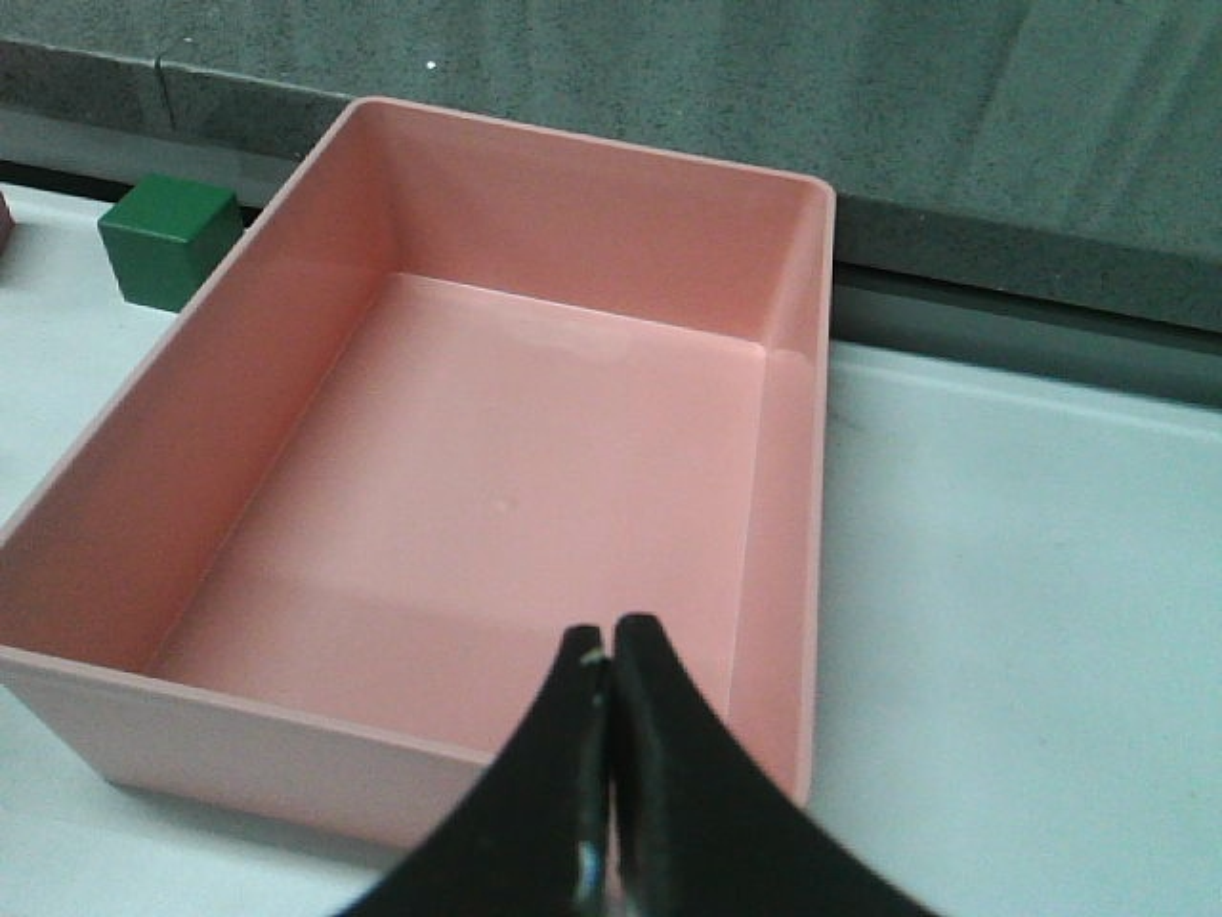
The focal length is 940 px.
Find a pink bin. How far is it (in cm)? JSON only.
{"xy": [382, 747], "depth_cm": 24.9}
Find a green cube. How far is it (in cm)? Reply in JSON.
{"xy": [168, 237], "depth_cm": 46.5}
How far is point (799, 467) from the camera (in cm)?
35.5
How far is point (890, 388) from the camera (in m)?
0.52
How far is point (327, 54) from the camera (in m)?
0.50
